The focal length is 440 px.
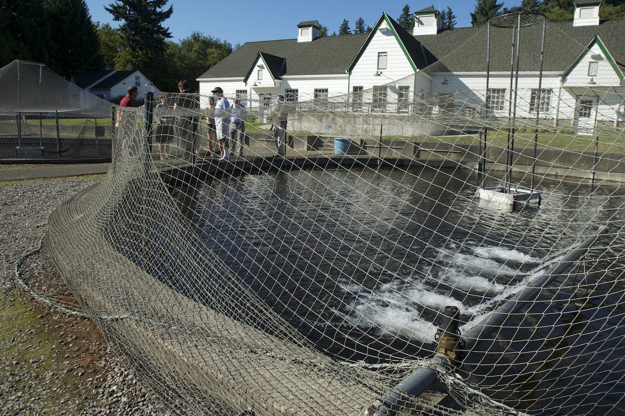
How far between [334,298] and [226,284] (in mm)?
1115

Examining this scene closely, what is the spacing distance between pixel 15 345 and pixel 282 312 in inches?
81.1

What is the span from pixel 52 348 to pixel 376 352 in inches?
91.6

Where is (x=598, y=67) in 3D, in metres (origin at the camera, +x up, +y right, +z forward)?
(7.38, 15.04, 21.95)

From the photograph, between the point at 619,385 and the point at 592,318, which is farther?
the point at 592,318

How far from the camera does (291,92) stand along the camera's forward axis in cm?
3348

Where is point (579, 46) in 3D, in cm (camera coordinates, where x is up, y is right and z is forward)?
(907, 1502, 2346)

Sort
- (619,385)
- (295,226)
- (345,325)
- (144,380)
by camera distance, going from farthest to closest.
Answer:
1. (295,226)
2. (345,325)
3. (619,385)
4. (144,380)

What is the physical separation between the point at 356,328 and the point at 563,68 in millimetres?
24695

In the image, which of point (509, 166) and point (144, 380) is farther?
point (509, 166)

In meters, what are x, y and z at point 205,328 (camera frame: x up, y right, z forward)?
(-0.79, -0.70, 2.95)

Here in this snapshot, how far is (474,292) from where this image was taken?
486 cm

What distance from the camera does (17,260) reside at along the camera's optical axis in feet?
14.8

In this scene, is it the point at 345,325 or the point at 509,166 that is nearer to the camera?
the point at 345,325

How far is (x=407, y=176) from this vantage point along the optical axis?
13.4 metres

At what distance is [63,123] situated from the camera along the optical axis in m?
26.4

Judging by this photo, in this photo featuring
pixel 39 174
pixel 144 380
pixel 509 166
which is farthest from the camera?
pixel 39 174

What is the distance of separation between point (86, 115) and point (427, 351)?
49.3 ft

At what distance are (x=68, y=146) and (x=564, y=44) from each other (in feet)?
83.3

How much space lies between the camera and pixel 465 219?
8.20 m

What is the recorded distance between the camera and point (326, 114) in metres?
4.59

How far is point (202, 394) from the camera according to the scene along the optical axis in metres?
2.53

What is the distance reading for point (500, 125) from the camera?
3923mm
